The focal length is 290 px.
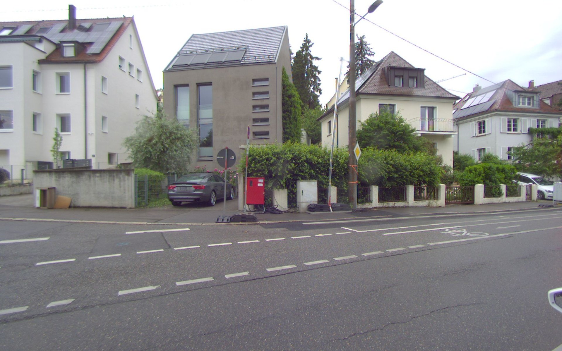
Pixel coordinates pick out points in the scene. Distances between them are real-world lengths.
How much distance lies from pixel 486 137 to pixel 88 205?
3692 cm

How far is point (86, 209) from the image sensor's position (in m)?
10.5

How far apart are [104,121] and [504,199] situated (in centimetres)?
2952

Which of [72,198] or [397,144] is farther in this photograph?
[397,144]

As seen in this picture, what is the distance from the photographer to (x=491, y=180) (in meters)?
18.4

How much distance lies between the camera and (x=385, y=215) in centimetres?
1052

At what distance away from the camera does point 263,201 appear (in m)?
11.4

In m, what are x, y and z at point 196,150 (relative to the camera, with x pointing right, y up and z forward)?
(-5.81, 1.73, 19.29)

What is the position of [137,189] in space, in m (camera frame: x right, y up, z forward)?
(-6.52, -0.51, 12.87)

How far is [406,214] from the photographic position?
11.0 metres

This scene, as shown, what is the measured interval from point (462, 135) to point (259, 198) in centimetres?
3388

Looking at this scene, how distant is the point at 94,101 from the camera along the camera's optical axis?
72.1 ft

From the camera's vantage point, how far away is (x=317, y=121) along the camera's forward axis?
39910 mm

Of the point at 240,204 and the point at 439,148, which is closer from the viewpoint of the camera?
the point at 240,204

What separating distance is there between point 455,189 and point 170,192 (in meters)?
20.2

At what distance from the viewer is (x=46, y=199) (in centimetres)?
1147

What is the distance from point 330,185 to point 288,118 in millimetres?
10036

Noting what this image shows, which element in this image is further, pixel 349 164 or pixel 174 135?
pixel 174 135

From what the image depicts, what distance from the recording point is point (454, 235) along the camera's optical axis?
24.3ft

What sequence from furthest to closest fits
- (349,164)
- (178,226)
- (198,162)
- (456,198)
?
(198,162) > (456,198) > (349,164) > (178,226)

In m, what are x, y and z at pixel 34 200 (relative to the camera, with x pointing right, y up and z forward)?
(-9.80, -0.87, 11.36)

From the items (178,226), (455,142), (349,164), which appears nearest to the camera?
(178,226)

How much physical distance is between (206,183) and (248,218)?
3790mm
